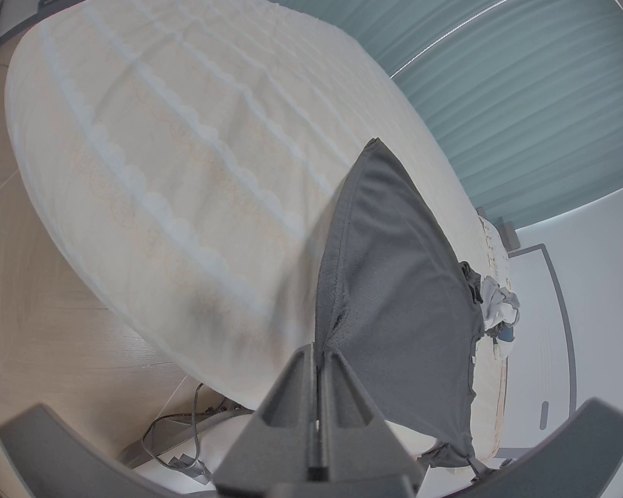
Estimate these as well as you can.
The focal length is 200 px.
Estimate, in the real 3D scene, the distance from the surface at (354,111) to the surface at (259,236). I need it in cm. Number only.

35.4

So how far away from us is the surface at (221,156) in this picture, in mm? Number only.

155

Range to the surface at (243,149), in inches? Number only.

6.7

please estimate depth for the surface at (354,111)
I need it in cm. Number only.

35.0

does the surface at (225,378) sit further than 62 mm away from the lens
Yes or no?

yes

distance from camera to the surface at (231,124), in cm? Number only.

16.8

